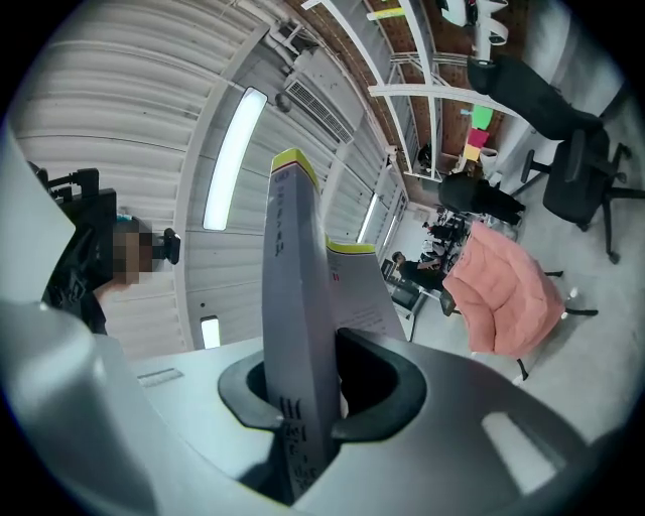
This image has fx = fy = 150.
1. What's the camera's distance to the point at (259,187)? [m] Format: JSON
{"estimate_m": 1.654}
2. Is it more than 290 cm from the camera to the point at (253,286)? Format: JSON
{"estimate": false}
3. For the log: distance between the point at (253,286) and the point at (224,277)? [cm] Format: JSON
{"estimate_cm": 54.0}
